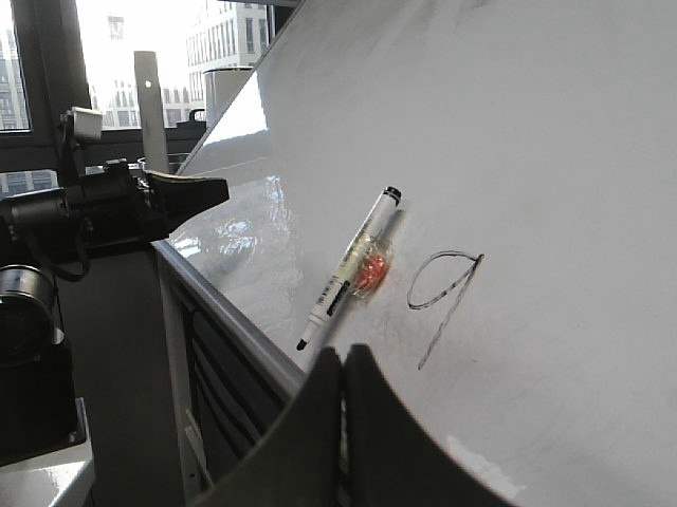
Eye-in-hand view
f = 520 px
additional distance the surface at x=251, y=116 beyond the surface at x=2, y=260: 0.394 m
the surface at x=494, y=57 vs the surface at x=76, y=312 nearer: The surface at x=494, y=57
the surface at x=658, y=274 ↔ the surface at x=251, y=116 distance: 0.691 m
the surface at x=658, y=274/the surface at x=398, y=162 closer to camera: The surface at x=658, y=274
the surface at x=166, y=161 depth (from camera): 0.987 m
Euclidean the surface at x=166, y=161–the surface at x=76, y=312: 0.337 m
